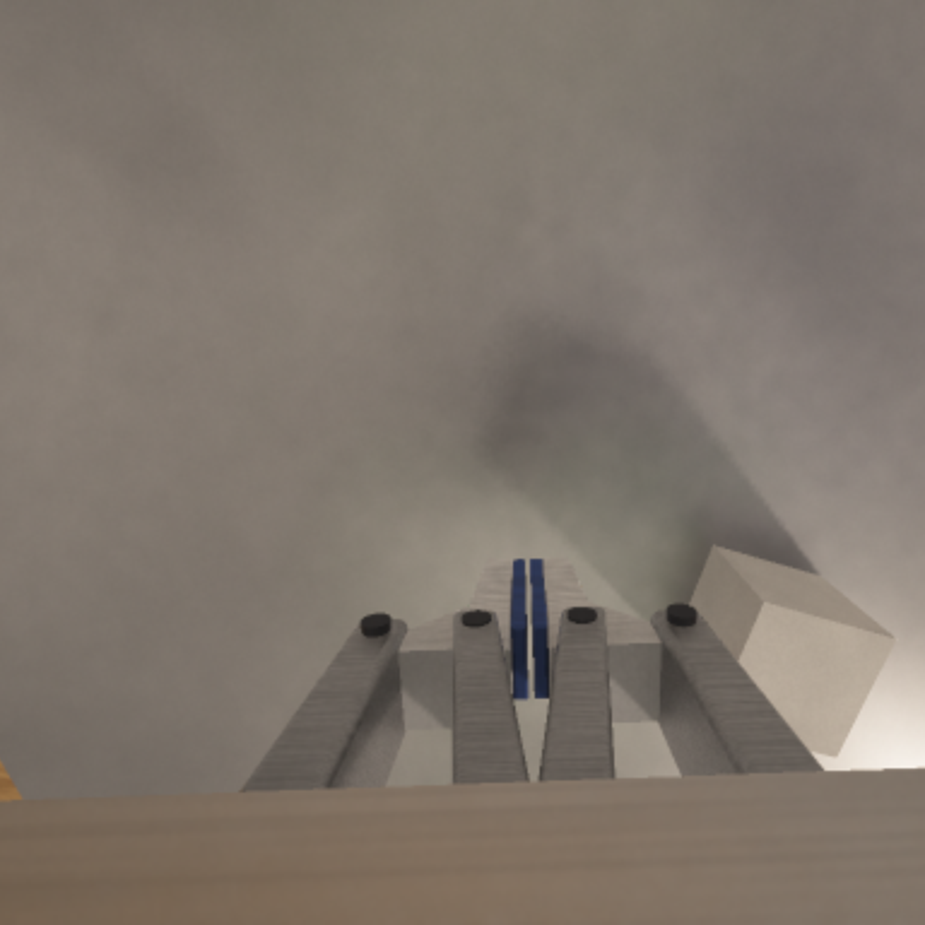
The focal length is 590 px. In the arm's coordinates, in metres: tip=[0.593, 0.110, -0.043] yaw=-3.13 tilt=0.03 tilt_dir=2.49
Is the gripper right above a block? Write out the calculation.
Block: at (796, 641)
Spot straight below the gripper: (522, 518)
Error right in the image ≈ 0.063 m
Error up in the image ≈ -0.021 m
Image right, in the arm's axes = (cos(yaw), sin(yaw)) = (cos(-3.13), sin(-3.13)) = (-1.000, -0.012)
Image up, in the arm's axes = (-sin(yaw), cos(yaw)) = (0.012, -1.000)
Move = error right × image right + error up × image up = 0.063 × (-1.000, -0.012) + (-0.021) × (0.012, -1.000) = (-0.063, 0.020) m
New position = tip + move = (0.593, 0.110) + (-0.063, 0.020) = (0.530, 0.130) m
Distance to move = √((-0.063)² + 0.020²) = 0.066 m
Lined up (within 0.02 m)? 0.066 ≥ 0.02, so no
